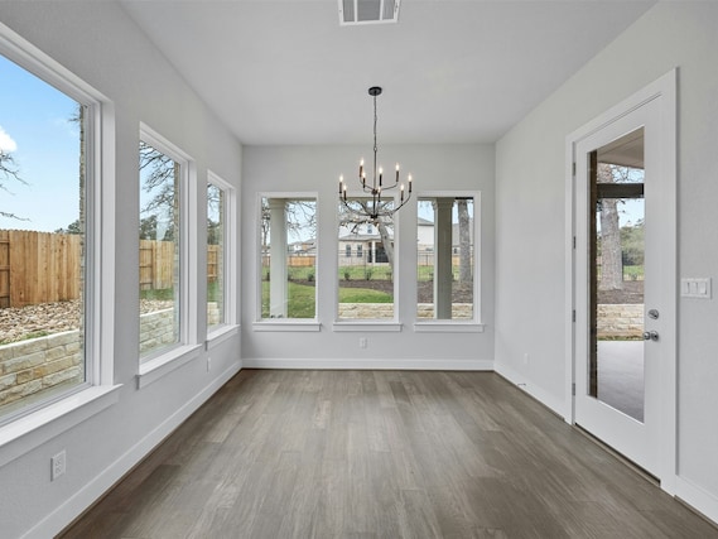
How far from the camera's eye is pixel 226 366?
14.4 feet

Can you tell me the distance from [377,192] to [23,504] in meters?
2.99

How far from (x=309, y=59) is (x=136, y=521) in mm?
3103

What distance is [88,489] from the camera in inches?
80.3

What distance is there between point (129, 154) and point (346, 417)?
8.41ft

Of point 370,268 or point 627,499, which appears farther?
point 370,268

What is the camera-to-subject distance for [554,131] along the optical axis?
363 cm

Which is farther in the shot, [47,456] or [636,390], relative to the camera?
[636,390]

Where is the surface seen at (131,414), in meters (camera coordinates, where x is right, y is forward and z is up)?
(-1.45, 2.46, -0.92)

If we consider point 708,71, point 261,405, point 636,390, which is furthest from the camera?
point 261,405

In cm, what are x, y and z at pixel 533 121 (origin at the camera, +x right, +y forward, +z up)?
(173, 402, 147)

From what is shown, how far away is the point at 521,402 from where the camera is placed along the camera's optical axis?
3.87 metres

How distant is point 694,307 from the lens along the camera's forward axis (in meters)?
2.18

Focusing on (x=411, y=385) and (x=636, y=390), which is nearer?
(x=636, y=390)

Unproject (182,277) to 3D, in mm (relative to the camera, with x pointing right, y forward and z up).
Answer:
(-1552, 3416, -67)

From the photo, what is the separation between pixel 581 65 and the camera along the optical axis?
3.15 meters

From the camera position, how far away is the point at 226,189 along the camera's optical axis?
470 centimetres

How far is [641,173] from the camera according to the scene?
2.65 m

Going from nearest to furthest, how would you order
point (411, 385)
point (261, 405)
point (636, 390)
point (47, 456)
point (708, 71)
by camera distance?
point (47, 456), point (708, 71), point (636, 390), point (261, 405), point (411, 385)

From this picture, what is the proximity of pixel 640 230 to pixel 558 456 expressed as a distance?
62.8 inches

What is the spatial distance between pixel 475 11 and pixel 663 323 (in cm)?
217

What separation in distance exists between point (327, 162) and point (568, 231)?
2891 mm

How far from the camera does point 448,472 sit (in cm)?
249
